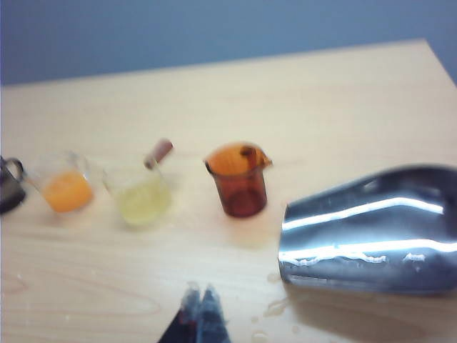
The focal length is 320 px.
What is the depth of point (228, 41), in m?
0.695
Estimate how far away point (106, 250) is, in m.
0.339
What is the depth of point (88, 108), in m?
0.666
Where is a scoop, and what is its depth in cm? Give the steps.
Location: (368, 229)
Endpoints: (367, 176), (367, 290)
Apparent span = 290 - 176 = 114 px
Real span ≈ 10.1 cm
Depth = focal length · real span / apparent span = 320 · 10.1 / 114 = 28.4 cm
